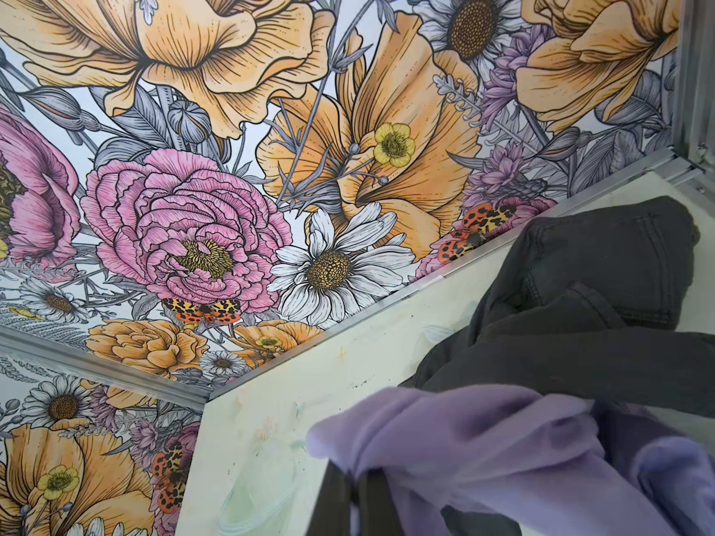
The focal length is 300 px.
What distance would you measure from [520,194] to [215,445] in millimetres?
868

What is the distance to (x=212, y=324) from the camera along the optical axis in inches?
26.98

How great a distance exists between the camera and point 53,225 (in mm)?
480

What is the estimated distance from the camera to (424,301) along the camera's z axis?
1.868 ft

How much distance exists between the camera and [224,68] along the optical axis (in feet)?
1.174

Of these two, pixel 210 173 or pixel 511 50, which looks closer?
pixel 511 50

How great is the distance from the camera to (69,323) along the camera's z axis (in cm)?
64.0

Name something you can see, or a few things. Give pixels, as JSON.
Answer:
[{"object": "cloth", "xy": [490, 431]}]

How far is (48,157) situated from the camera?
0.410 meters

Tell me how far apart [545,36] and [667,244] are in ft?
0.823

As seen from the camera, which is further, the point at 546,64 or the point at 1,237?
the point at 1,237

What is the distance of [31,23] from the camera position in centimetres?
32.0

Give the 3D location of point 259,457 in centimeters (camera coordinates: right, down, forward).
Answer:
(-21.2, 38.5, 62.9)

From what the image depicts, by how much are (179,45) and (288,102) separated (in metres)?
0.124

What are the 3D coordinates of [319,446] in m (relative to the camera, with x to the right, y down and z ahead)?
(-0.012, 0.054, 0.095)

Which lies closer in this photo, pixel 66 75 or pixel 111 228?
pixel 66 75

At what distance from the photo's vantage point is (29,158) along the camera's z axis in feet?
1.343

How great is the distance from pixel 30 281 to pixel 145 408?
1.362 ft
